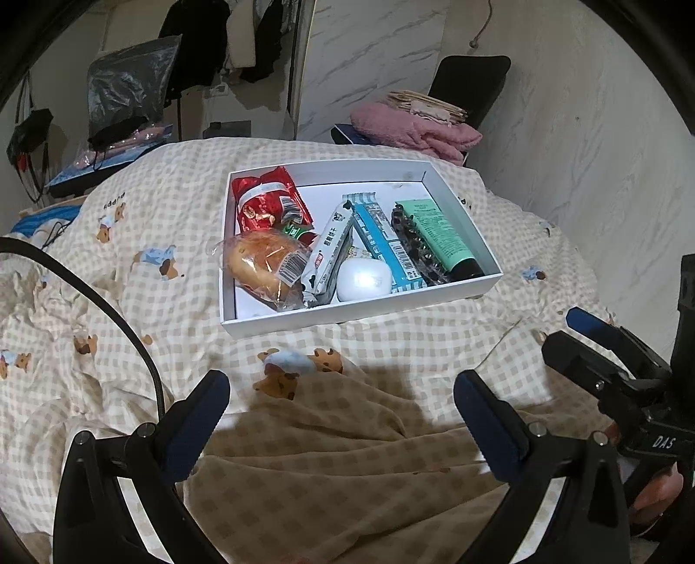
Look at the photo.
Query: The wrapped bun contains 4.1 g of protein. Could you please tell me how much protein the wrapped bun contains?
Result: The wrapped bun contains 4.1 g of protein.
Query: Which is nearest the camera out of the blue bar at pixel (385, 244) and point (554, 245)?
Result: The blue bar at pixel (385, 244)
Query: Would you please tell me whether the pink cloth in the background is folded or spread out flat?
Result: The pink cloth is folded.
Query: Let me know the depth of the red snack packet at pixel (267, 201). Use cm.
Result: 24.6 cm
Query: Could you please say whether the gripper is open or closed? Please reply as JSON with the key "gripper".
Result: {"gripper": "open"}
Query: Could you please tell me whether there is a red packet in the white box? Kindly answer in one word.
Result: Yes
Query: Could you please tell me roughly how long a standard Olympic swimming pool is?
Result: A standard Olympic swimming pool is 50 metres long.
